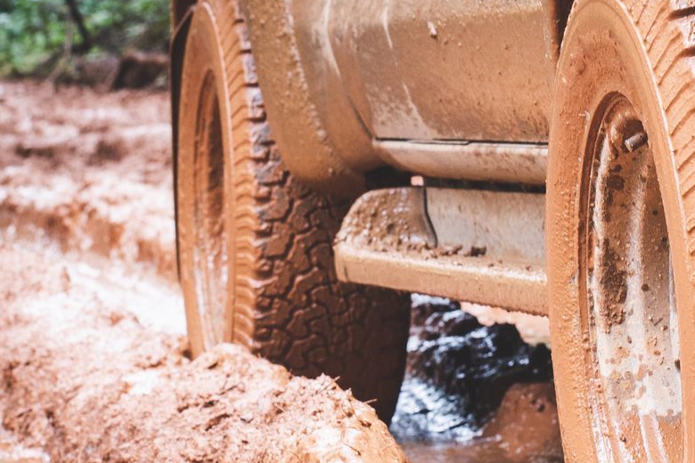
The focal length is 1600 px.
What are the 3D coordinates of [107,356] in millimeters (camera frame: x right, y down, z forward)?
(-814, 424, 5394)

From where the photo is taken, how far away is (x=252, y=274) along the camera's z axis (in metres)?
4.65

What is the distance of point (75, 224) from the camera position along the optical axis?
9796 mm

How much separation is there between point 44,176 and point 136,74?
261 inches

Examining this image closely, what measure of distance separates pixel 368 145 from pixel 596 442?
156 cm

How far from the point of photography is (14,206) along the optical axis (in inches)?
425

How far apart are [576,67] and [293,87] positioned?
5.53 ft

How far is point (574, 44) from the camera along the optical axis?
2.82 meters

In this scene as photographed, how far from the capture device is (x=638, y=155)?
2.76 meters

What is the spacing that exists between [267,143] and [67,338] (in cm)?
152

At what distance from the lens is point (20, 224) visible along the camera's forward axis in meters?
10.7

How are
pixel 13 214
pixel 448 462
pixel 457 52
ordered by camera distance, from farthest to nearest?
1. pixel 13 214
2. pixel 448 462
3. pixel 457 52

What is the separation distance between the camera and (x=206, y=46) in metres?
5.12

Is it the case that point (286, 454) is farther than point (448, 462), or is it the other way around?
point (448, 462)

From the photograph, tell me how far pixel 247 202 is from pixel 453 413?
1.20m

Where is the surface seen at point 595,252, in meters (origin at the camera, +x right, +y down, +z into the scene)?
(0.44, 0.04, 2.86)

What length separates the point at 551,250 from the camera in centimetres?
296

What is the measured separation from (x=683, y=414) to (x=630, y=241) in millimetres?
492

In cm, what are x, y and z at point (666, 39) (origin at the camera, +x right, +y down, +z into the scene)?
(49, -29, 246)

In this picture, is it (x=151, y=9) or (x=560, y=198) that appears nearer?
(x=560, y=198)

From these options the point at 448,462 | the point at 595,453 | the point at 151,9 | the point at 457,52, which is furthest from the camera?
the point at 151,9

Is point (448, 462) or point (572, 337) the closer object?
point (572, 337)

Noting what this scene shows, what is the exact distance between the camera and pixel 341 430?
3579 millimetres
